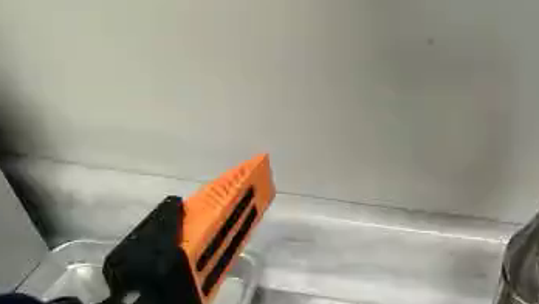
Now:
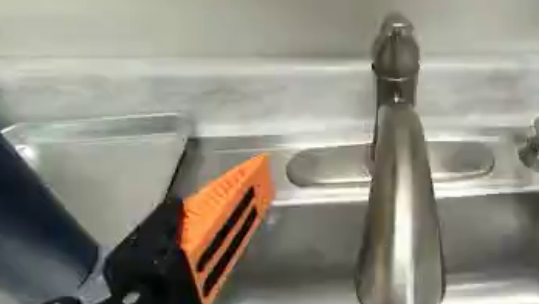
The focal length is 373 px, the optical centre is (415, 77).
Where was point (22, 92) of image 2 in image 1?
[94, 206]
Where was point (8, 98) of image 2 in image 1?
[77, 210]
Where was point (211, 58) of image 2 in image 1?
[298, 198]
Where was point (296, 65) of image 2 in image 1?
[392, 224]
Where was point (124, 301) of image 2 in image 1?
on the gripper
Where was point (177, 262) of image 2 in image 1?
on the gripper
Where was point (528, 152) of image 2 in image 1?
out of view
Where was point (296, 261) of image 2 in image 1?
out of view
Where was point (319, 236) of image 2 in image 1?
out of view
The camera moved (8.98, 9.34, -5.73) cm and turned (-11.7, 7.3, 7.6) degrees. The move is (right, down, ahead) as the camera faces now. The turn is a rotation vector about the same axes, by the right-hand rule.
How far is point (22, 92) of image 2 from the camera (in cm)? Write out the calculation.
In image 1: (94, 206)
Lens distortion: too large to triangulate
Depth ≈ 44.3 cm
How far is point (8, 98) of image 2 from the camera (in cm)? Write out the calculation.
In image 1: (77, 210)
Lens distortion: too large to triangulate
Depth ≈ 44.5 cm
